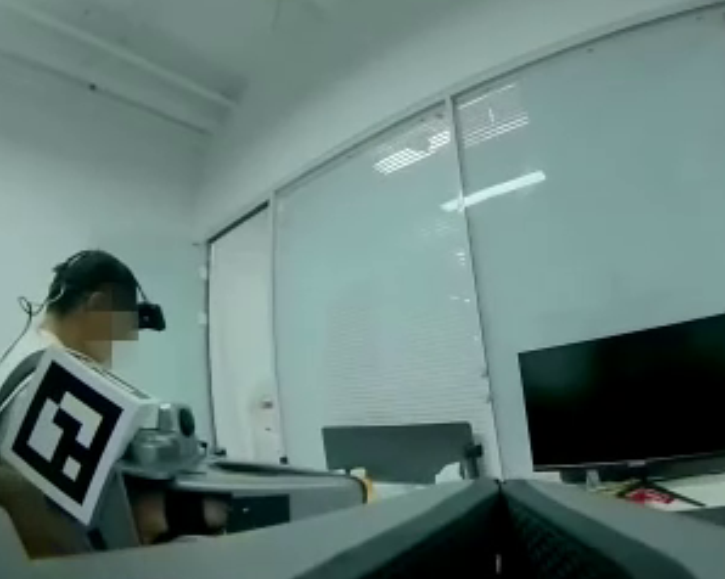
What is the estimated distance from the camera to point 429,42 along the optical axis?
5.687ft

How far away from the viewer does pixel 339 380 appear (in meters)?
1.761

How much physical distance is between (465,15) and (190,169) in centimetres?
270.0

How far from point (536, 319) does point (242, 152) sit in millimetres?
2597

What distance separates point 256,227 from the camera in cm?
255.8

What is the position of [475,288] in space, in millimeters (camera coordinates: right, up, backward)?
(416, 6, -1327)

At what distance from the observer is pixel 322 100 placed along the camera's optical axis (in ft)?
7.445

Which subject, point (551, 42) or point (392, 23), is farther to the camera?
point (392, 23)

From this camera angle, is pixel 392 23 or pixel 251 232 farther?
pixel 251 232

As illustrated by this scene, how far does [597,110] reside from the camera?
3.559 ft

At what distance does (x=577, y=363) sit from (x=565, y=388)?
0.081 meters

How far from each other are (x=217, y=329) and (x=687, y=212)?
286.3 cm

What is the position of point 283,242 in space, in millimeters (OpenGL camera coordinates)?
(-469, 276, -2257)

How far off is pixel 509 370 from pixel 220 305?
2.221 m

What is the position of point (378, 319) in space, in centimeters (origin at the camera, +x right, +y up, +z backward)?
(6.6, -13.3, -164.0)

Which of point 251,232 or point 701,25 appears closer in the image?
point 701,25

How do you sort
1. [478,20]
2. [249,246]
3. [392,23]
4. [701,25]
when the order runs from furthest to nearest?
1. [249,246]
2. [392,23]
3. [478,20]
4. [701,25]

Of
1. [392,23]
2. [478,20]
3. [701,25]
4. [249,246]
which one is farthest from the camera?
[249,246]

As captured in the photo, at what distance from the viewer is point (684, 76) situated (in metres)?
0.859

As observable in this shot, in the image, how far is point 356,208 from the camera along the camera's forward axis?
185.3 cm

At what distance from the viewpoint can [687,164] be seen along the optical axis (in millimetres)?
841

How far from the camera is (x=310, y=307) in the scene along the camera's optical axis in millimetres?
1985

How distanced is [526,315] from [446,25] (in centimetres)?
157.7
